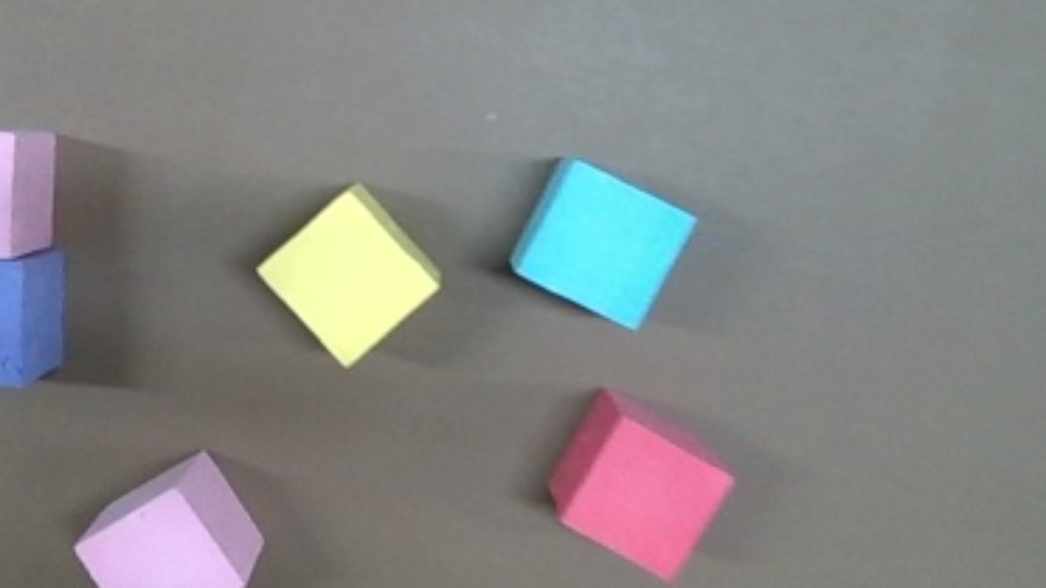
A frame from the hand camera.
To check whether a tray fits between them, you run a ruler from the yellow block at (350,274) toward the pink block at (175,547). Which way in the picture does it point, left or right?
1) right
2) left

2

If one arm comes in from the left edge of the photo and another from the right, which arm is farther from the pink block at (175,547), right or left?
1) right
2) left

1

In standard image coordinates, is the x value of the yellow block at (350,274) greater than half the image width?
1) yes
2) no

2

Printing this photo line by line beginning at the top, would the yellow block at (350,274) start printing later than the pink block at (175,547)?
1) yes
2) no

2

